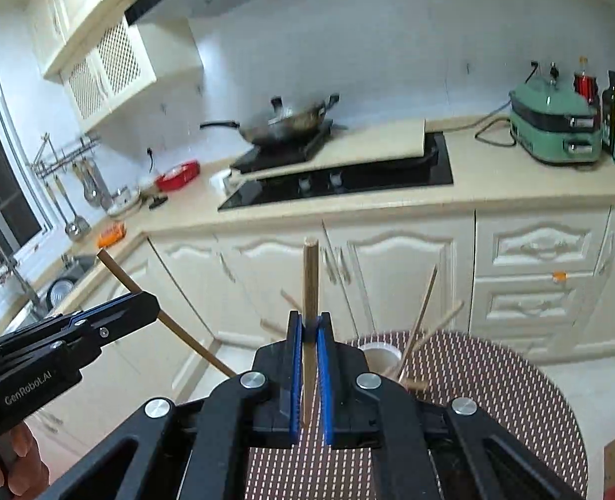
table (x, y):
<498, 399>
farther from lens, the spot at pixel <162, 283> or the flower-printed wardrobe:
no flower-printed wardrobe in view
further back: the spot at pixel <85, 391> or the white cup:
spot at pixel <85, 391>
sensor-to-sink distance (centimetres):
97
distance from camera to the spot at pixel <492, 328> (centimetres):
86
